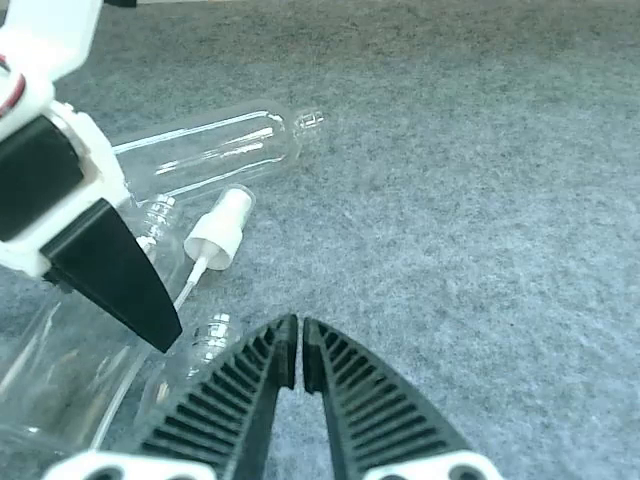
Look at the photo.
Looking at this photo, would you say the long bottle at pixel x=216, y=151 is nearer to the camera than pixel x=6, y=445? True or false?
False
Looking at this photo, would you say pixel x=236, y=49 is nearer to the camera than pixel x=401, y=410? True or false?
False
Looking at this photo, would you say pixel x=497, y=93 is nearer to the camera than pixel x=488, y=430? True or false?
False
Looking at this photo, would you say pixel x=536, y=304 is nearer to the camera than pixel x=183, y=104? True or false?
True
Could you work out the distance between the long bottle at pixel x=216, y=151 and pixel x=488, y=430?
Measured in 3D, the distance from the long bottle at pixel x=216, y=151 to pixel x=488, y=430 is 20.4 cm.
Can you measure pixel x=401, y=410 to pixel x=536, y=304?
The segment joining pixel x=401, y=410 and pixel x=536, y=304 has a length of 13.0 cm.
Compute the norm of the vector from pixel x=236, y=49 to pixel x=6, y=445.
The 3D distance between pixel x=236, y=49 and pixel x=6, y=445 comes to 28.1 cm.
